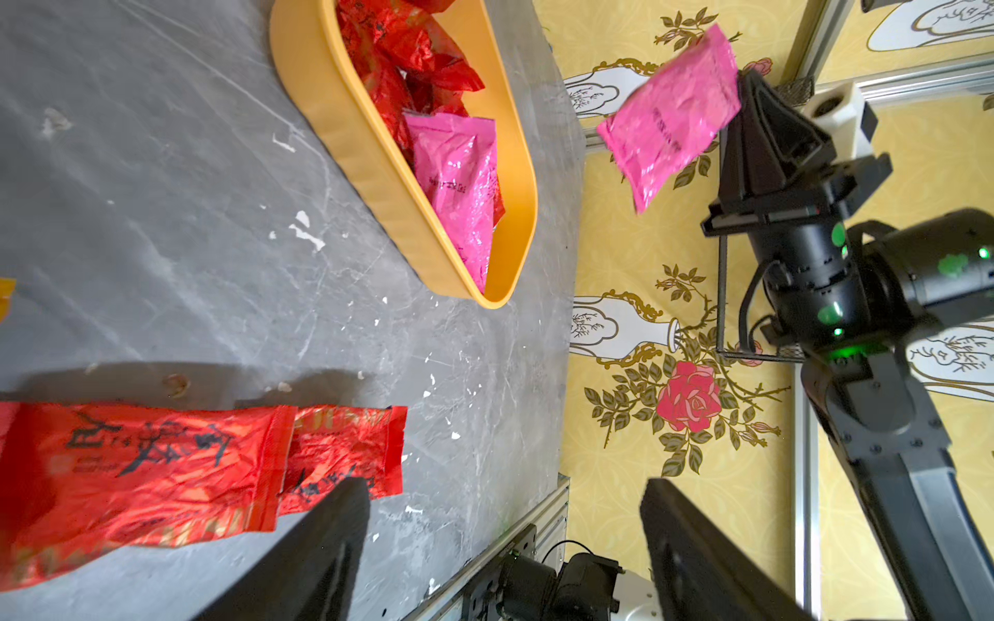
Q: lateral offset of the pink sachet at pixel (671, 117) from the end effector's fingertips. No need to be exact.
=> 10 centimetres right
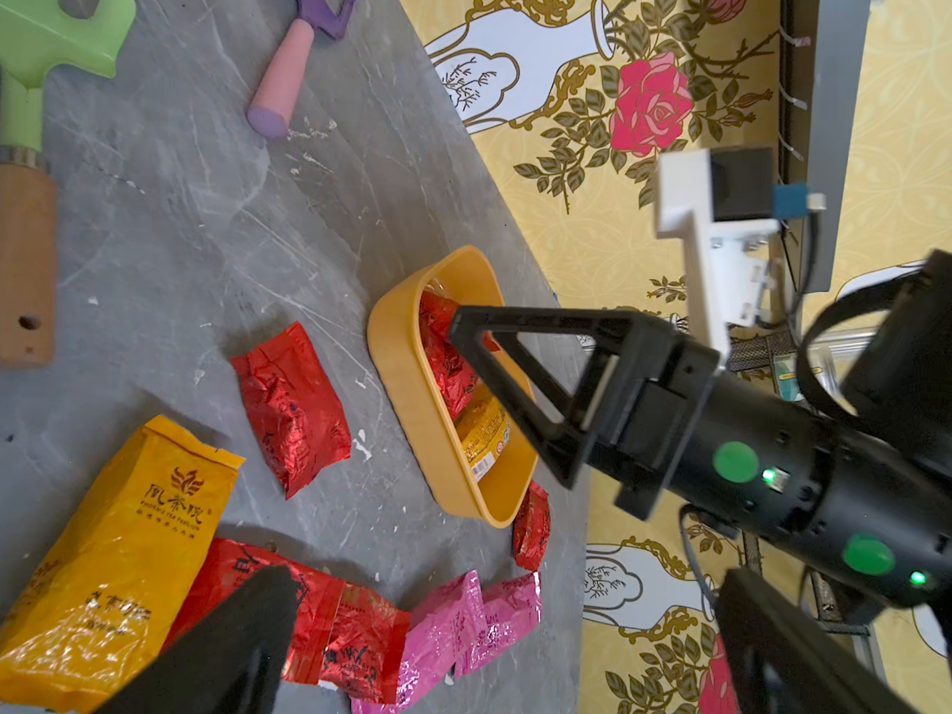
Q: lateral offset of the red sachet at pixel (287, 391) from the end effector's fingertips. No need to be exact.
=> 13 centimetres left
